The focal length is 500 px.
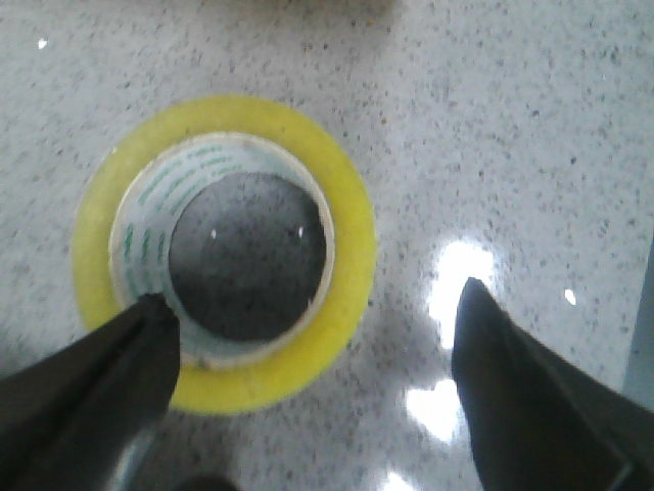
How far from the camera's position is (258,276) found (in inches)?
8.86

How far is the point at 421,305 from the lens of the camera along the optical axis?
0.217 metres

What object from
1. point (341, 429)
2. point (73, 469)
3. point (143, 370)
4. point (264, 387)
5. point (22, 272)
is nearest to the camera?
point (73, 469)

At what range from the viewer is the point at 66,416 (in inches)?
2.80

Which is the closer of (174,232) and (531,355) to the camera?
(531,355)

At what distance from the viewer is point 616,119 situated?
221 millimetres

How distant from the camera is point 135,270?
19.5 cm

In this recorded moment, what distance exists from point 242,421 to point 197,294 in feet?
0.192

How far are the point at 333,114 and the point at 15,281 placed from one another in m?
0.166

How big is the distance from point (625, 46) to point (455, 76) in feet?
0.249

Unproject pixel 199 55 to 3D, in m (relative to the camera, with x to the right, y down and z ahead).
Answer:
(-0.062, -0.080, 0.243)

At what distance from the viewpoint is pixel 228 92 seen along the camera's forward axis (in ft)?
0.783

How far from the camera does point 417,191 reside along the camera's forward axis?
224 mm

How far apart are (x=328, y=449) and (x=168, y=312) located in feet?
0.446

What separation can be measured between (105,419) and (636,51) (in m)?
0.249

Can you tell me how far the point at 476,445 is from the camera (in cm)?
10.1

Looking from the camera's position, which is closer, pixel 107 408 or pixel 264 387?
pixel 107 408

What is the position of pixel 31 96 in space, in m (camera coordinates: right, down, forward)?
(-0.145, -0.062, 0.247)

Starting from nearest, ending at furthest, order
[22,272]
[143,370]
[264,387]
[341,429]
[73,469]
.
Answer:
[73,469]
[143,370]
[264,387]
[341,429]
[22,272]

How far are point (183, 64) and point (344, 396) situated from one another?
171 mm

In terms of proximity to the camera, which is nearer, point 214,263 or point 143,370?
point 143,370

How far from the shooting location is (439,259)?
0.718ft

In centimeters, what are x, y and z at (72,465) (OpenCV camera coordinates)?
(-3.7, 3.5, 7.3)
